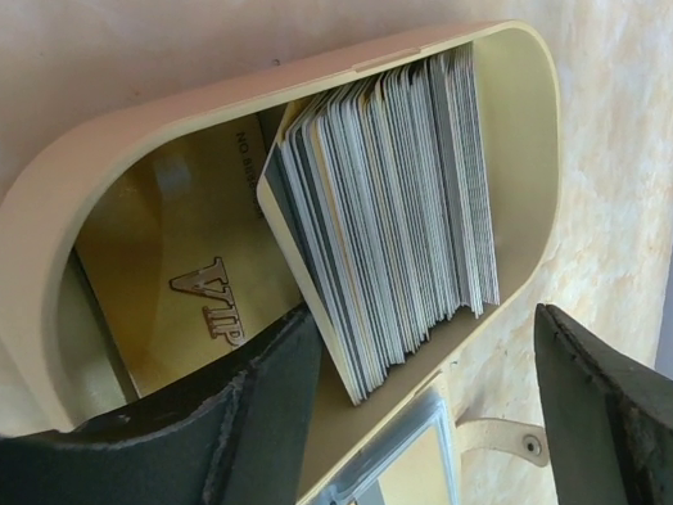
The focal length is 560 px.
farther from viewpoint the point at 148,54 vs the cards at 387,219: the cards at 387,219
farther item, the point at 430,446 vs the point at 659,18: the point at 659,18
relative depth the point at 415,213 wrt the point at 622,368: 3 inches
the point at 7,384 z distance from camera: 5 inches
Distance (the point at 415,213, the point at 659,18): 14 inches
